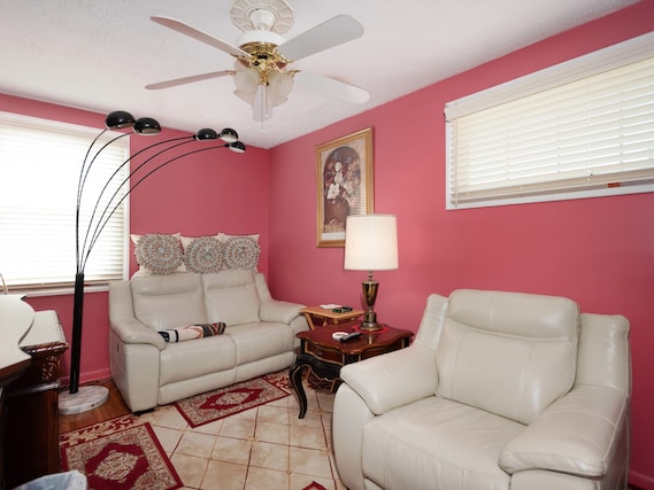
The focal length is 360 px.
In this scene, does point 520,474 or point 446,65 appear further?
point 446,65

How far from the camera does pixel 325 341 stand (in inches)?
91.6

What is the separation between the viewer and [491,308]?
196cm

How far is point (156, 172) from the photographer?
3627 millimetres

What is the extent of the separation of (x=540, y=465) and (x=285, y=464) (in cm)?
136

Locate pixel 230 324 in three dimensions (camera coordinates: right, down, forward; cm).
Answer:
(-95, 78, 349)

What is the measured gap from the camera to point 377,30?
2043mm

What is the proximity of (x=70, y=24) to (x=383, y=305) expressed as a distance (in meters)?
2.84

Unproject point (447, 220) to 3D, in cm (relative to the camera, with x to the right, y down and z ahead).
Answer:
(89, -18, 269)

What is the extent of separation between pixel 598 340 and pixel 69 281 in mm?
3839

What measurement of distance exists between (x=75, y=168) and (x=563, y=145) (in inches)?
149

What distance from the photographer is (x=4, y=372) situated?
60 centimetres

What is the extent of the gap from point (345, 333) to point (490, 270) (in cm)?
107

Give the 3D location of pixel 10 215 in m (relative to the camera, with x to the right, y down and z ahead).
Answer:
(-2.60, -0.24, 2.87)

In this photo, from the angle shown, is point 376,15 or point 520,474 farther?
point 376,15

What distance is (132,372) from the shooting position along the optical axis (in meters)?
2.52

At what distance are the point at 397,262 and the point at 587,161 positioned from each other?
123cm

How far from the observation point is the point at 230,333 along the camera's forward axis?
3.15 metres

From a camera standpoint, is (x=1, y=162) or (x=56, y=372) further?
(x=1, y=162)

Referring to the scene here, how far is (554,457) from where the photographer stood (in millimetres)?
1146

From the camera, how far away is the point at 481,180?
8.26 feet

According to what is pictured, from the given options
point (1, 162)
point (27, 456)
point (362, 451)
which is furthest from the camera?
point (1, 162)

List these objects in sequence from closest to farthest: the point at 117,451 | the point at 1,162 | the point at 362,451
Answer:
1. the point at 362,451
2. the point at 117,451
3. the point at 1,162
